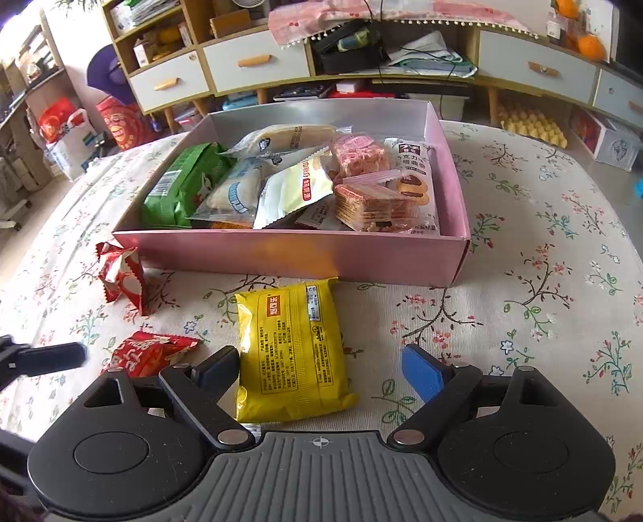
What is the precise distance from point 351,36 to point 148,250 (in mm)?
873

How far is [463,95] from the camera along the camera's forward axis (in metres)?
0.780

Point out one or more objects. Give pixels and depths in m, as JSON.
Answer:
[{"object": "floral-cloth table", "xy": [543, 321], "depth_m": 0.152}, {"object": "pink cardboard box", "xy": [362, 261], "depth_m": 0.173}, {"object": "flat yellow foil packet", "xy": [291, 353], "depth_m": 0.147}]

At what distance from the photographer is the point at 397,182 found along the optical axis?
0.665ft

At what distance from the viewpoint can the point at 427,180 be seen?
0.671ft

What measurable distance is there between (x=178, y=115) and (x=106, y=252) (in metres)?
1.186

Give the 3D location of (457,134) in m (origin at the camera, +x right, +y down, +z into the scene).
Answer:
(0.152, -0.161, 0.285)

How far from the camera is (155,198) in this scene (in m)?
0.210

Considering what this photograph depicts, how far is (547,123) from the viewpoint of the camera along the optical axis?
0.811 metres

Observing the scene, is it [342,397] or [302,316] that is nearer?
[342,397]

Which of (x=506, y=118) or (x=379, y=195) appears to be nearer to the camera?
(x=379, y=195)

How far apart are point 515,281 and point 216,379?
0.187m

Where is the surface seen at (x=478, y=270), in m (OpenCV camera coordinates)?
(0.104, -0.005, 0.183)

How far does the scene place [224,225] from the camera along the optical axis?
206 millimetres

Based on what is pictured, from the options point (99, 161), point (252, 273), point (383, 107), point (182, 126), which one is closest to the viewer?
point (252, 273)

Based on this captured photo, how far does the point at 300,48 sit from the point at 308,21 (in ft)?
0.341

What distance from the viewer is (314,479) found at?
4.5 centimetres

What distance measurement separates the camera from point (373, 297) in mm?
183
